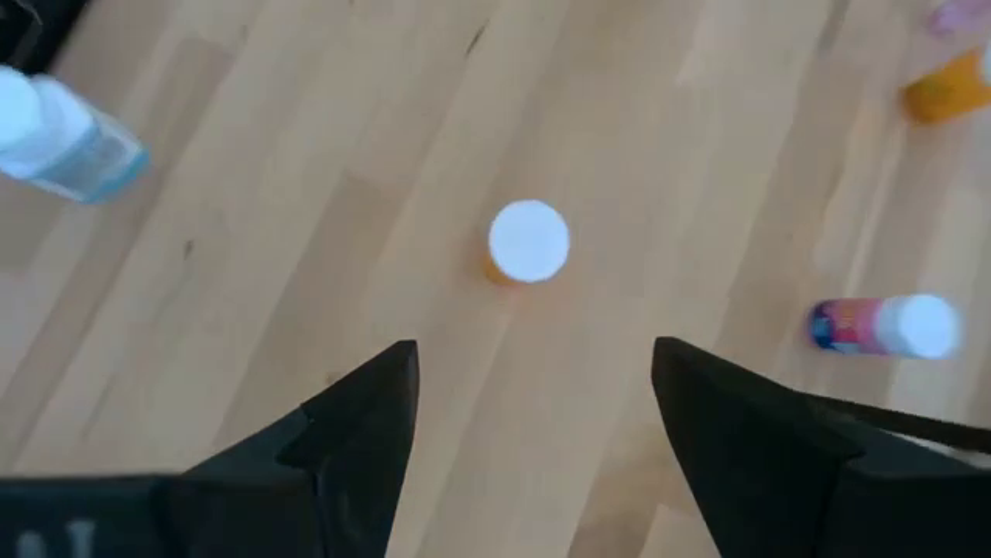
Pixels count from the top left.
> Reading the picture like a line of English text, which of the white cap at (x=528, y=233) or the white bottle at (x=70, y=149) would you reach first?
the white bottle
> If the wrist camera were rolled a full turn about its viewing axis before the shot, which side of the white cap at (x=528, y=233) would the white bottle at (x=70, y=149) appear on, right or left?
left
